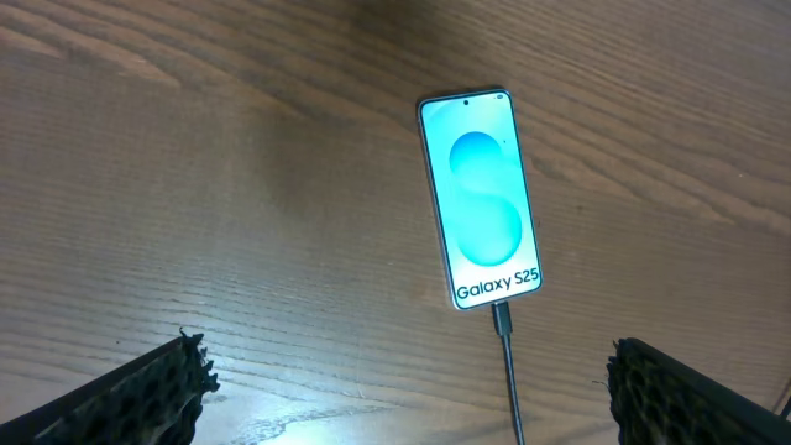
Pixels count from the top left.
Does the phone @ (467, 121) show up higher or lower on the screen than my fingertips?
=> higher
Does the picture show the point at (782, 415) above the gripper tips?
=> no
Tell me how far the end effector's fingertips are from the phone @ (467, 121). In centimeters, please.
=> 21.2
